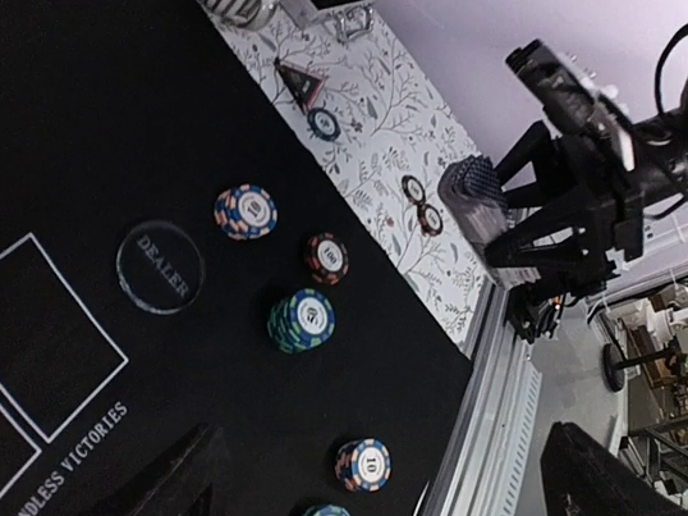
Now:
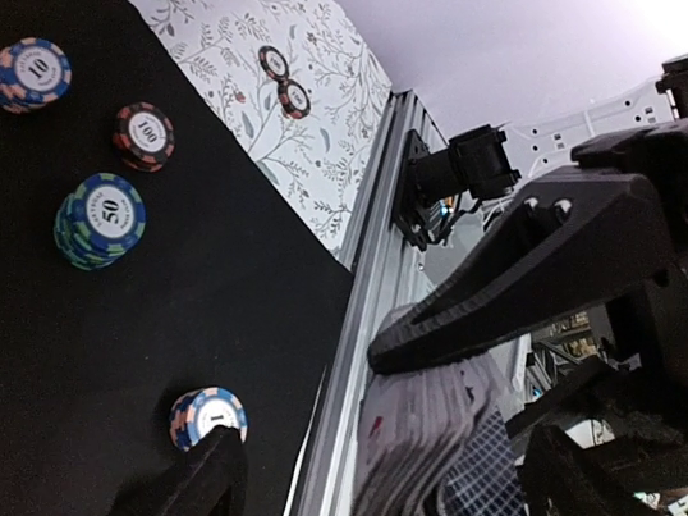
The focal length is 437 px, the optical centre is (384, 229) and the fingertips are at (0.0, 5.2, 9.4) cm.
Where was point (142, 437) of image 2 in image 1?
[316, 469]
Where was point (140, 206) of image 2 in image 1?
[330, 312]
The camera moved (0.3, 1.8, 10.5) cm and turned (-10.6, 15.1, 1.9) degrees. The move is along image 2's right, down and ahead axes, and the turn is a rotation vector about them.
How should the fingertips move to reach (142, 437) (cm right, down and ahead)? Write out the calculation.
Match in image 1: (316, 469)
Lens distortion: too large to triangulate
Estimated depth ≈ 18.0 cm
Right of the camera ≈ -12.2 cm
Down from the camera ≈ 10.5 cm
From the fingertips = (right, down, depth) − fingertips = (-12.2, 10.5, 18.0) − (0.0, 5.2, 9.4) = (-12.2, 5.3, 8.6) cm
Between the fingers? no
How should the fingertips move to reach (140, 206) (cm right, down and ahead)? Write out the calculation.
Match in image 1: (330, 312)
Lens distortion: too large to triangulate
Estimated depth ≈ 19.5 cm
Right of the camera ≈ -12.2 cm
Down from the camera ≈ -1.1 cm
From the fingertips = (right, down, depth) − fingertips = (-12.2, -1.1, 19.5) − (0.0, 5.2, 9.4) = (-12.2, -6.3, 10.1) cm
Between the fingers? no
